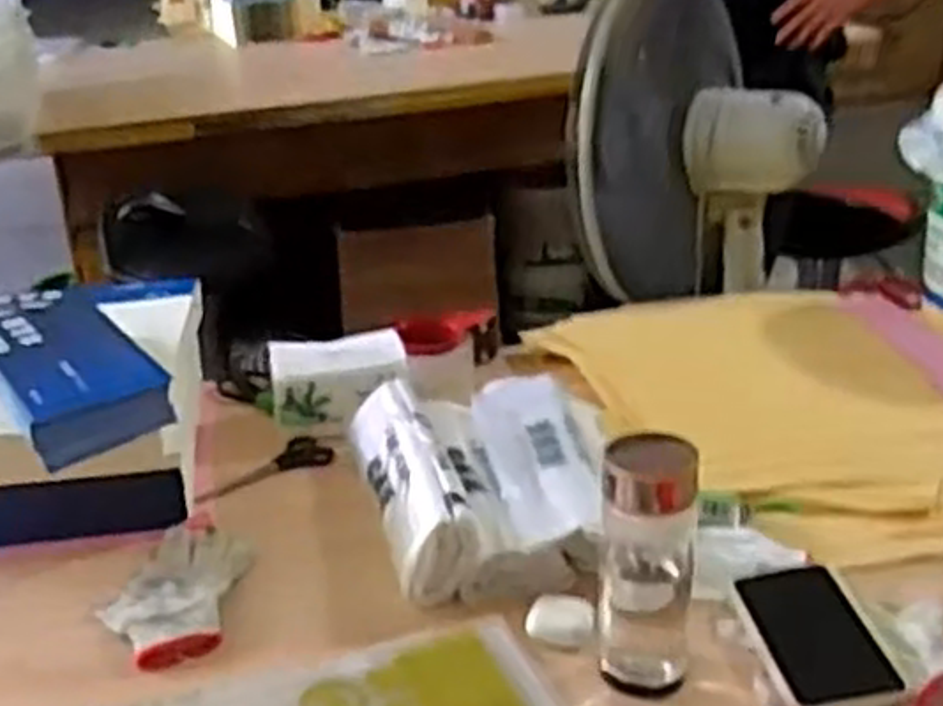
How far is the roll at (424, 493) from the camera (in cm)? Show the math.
Edges: (379, 385), (454, 601)
True span ≈ 21.0 cm
Span in pixels = √((454 - 379)² + (601 - 385)²) = 229 px
Focal length ≈ 1200 px
Depth = focal length · true span / span in pixels = 1200 · 21.0 / 229 = 110.0 cm
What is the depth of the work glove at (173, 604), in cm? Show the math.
Edges: (240, 544), (135, 666)
True span ≈ 13.6 cm
Span in pixels = √((240 - 135)² + (666 - 544)²) = 161 px
Depth = focal length · true span / span in pixels = 1200 · 13.6 / 161 = 101.4 cm
